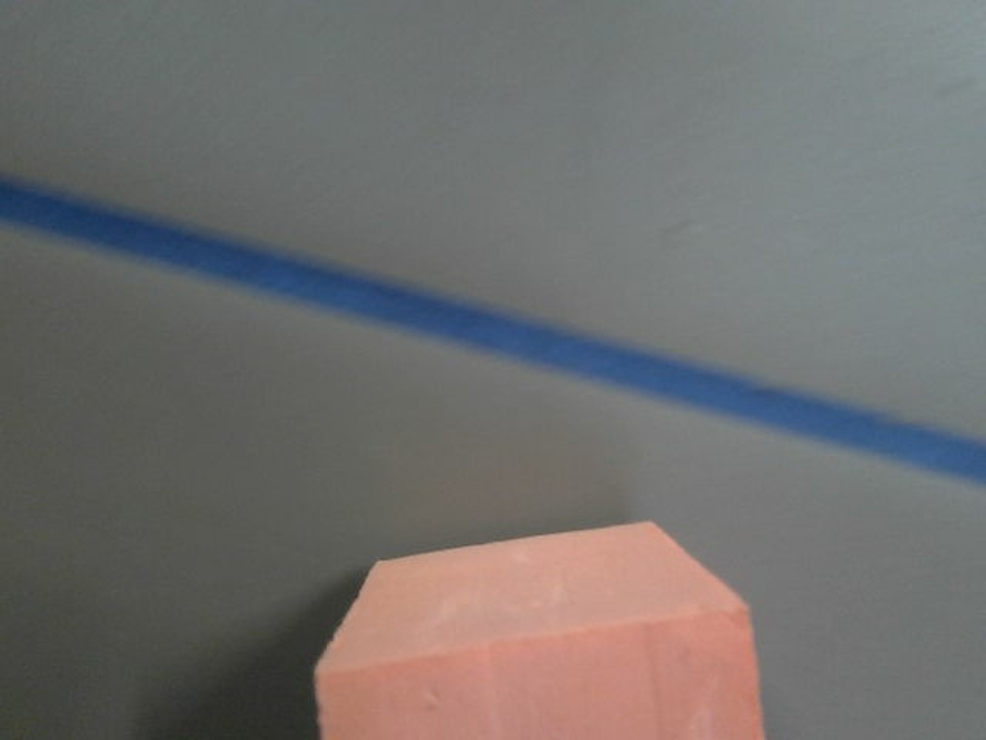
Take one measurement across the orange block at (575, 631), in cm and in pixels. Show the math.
True size ≈ 6.4 cm
Opposite edges: (338, 631), (751, 631)
Size in pixels = 751 - 338 = 413 px
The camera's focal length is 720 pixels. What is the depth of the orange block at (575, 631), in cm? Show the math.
Depth = focal length × true size / size in pixels = 720 × 6.4 / 413 = 11.2 cm
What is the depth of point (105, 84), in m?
0.161
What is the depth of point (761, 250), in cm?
16.4
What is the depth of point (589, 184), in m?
0.163
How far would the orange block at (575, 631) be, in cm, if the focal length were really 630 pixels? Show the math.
Depth = focal length × true size / size in pixels = 630 × 6.4 / 413 = 9.8 cm
